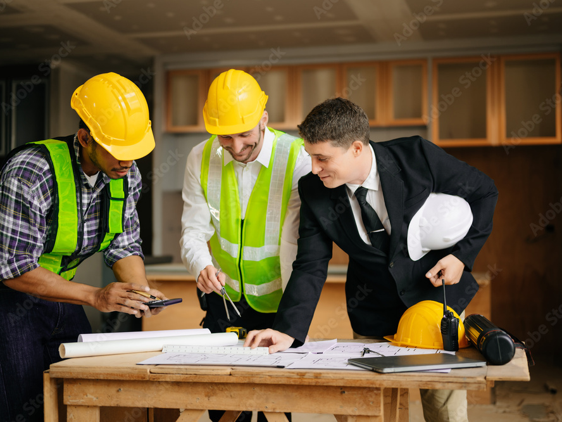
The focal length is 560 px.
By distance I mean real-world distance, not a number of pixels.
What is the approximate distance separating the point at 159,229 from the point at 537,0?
3.67 m

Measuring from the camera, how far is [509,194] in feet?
17.2

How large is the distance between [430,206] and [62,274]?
1291 mm

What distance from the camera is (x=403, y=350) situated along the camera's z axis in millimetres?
1709

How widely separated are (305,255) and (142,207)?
474cm

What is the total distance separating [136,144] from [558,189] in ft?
14.6

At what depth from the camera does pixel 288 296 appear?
6.26 ft

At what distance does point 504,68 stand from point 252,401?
423 centimetres

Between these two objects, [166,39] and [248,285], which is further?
[166,39]

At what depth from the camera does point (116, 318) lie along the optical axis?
4.50 m

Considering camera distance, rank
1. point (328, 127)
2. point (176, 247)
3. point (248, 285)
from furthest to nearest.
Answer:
point (176, 247), point (248, 285), point (328, 127)

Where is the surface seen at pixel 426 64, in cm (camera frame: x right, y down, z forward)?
(127, -128, 492)

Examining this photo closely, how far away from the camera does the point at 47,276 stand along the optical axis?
1.74m

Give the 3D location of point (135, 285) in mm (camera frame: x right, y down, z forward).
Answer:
(-458, 234, 1784)

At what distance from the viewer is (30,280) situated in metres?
1.73

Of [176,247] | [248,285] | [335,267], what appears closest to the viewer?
[248,285]

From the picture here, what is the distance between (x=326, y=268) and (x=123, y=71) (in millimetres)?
4680

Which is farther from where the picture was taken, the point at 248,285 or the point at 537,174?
the point at 537,174

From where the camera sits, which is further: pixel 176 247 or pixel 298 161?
pixel 176 247

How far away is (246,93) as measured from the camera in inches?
81.2

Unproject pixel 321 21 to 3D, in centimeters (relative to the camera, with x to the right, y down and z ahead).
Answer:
(31, -148, 442)

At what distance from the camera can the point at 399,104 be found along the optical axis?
5.01 m

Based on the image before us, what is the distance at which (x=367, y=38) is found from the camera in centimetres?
485
